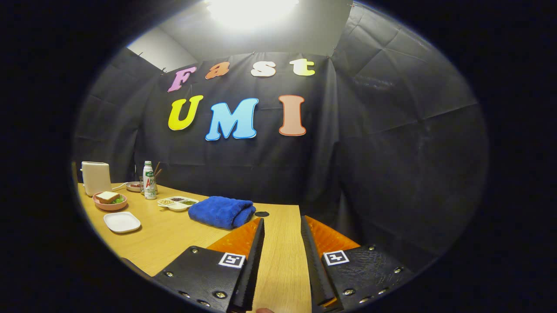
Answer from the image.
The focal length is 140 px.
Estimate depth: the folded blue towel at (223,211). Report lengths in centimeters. 34.0 cm, roughly.
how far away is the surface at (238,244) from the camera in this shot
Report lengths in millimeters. Around 86 mm.
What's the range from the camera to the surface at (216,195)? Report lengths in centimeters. Maybe 74.8 cm.
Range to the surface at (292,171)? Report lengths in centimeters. Roughly 77.5 cm from the viewpoint.
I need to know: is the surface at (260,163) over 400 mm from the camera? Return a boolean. true
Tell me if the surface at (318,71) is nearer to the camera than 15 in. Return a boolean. false
